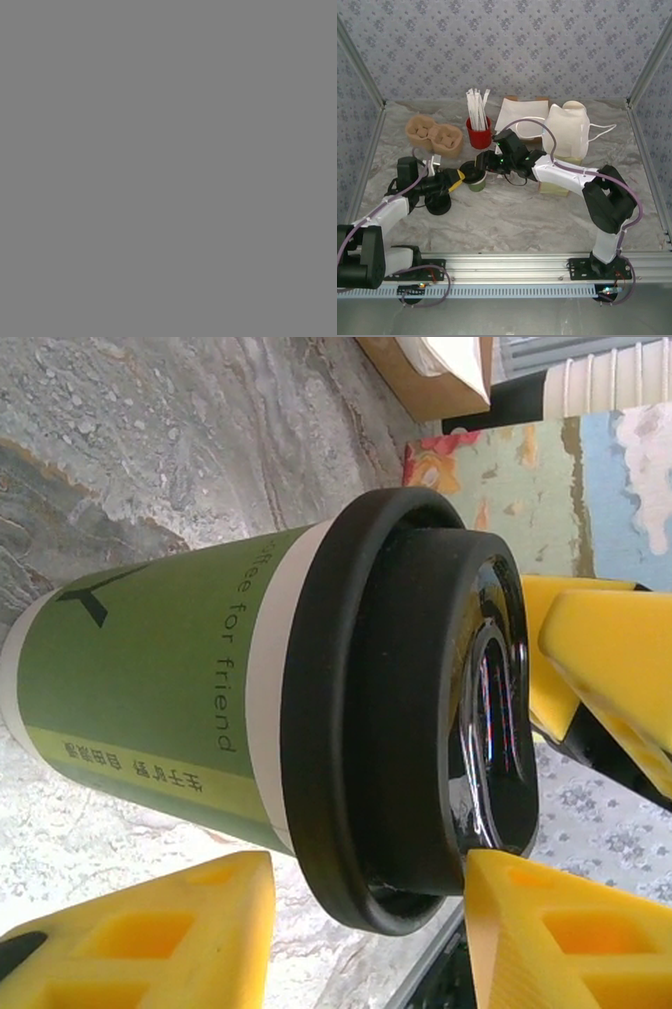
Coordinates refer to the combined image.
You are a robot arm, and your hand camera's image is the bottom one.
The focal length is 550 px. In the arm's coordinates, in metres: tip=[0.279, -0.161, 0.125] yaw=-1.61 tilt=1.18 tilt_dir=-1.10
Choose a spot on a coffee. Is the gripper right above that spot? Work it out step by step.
Coffee: at (187, 701)
Going straight down, the gripper lands at: (369, 880)
Gap right in the image ≈ -0.004 m
Gap up in the image ≈ 0.030 m
Image right, in the arm's axes = (cos(yaw), sin(yaw)) = (cos(-1.61), sin(-1.61)) = (-0.039, -0.999)
Image up, in the arm's axes = (-sin(yaw), cos(yaw)) = (0.999, -0.039)
Move = gap right × image right + gap up × image up = -0.004 × (-0.039, -0.999) + 0.030 × (0.999, -0.039) = (0.030, 0.003) m
New position = tip + move = (0.279, -0.161) + (0.030, 0.003) = (0.309, -0.158) m
Distance to move = √(0.030² + 0.003²) = 0.030 m
Lined up (within 0.02 m)? 0.030 ≥ 0.02, so no
